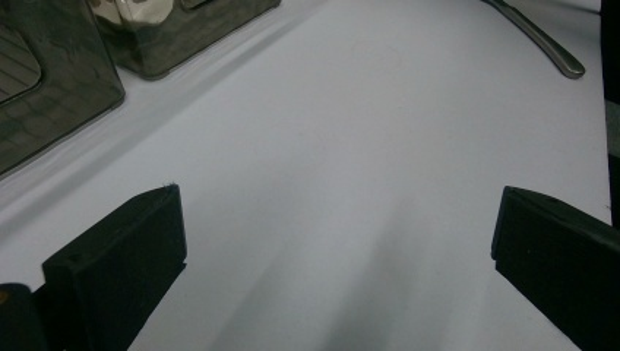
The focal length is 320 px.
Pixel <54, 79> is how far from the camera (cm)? About 14.6 centimetres
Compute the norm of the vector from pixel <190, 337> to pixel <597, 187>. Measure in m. About 0.230 metres
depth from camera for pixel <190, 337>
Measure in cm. About 11.7 centimetres
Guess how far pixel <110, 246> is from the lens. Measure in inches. About 2.4 inches
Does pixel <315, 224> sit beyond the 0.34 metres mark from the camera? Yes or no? No
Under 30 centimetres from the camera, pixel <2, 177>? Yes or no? Yes
